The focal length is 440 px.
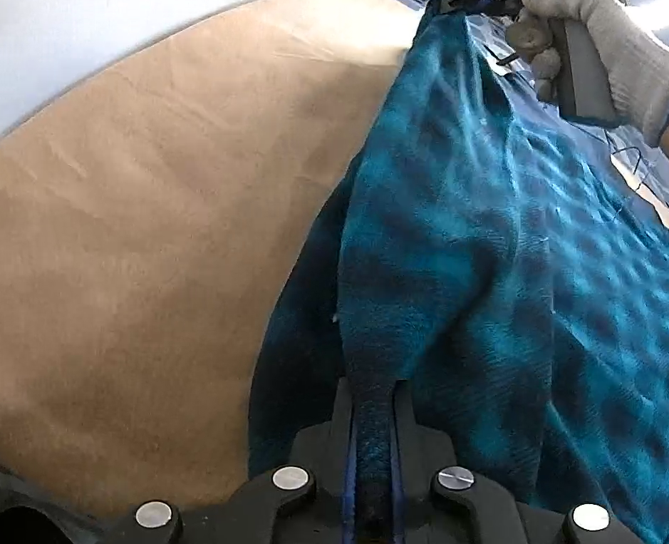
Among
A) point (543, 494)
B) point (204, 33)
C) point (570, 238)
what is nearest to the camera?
point (543, 494)

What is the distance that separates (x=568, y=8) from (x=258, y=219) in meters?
0.248

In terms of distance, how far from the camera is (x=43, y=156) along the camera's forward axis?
0.593ft

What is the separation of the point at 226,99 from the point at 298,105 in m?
0.055

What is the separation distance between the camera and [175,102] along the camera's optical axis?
0.244 m

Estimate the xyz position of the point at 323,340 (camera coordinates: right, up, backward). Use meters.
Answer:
(-0.004, -0.025, -0.160)

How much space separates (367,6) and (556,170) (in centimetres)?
33.1

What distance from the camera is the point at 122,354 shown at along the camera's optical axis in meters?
0.152

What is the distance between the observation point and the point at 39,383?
129mm

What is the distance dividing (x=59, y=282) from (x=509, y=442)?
0.630 ft

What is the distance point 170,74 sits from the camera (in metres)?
0.256

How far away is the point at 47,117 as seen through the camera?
0.194 meters

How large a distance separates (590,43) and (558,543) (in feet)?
0.993

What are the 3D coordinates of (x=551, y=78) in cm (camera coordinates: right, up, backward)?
(15.4, 14.2, -26.7)

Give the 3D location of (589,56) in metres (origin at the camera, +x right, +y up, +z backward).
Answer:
(0.171, 0.149, -0.236)

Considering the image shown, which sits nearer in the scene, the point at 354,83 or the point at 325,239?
the point at 325,239

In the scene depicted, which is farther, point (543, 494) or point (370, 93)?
point (370, 93)

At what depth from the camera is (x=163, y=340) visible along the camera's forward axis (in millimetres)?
163

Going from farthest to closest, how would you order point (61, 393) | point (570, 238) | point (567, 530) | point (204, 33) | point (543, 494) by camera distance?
point (570, 238), point (204, 33), point (543, 494), point (61, 393), point (567, 530)

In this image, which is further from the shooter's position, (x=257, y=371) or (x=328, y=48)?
(x=328, y=48)

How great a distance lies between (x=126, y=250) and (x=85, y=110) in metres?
0.102

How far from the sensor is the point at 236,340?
0.178m

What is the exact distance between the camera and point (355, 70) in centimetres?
37.0
